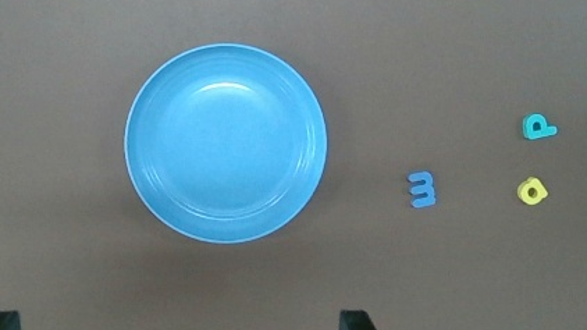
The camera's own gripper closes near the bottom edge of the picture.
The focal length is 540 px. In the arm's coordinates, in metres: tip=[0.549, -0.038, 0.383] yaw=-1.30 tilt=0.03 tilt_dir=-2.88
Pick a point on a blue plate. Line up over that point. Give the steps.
Blue plate: pixel (226, 130)
Going straight down, the gripper lands at: (206, 135)
Offset right in the image ≈ 0.021 m
Offset up in the image ≈ 0.005 m
Image right, in the arm's axes = (cos(yaw), sin(yaw)) = (cos(-1.30), sin(-1.30)) = (0.267, -0.964)
Image up, in the arm's axes = (-sin(yaw), cos(yaw)) = (0.964, 0.267)
Move = offset right * image right + offset up * image up = 0.021 * (0.267, -0.964) + 0.005 * (0.964, 0.267) = (0.010, -0.019) m
New position = tip + move = (0.549, -0.038) + (0.010, -0.019) = (0.559, -0.057) m
Length of the move = sqrt(0.010^2 + (-0.019)^2) = 0.021 m
Lined up before moving (within 0.02 m)? 0.021 >= 0.02, so no
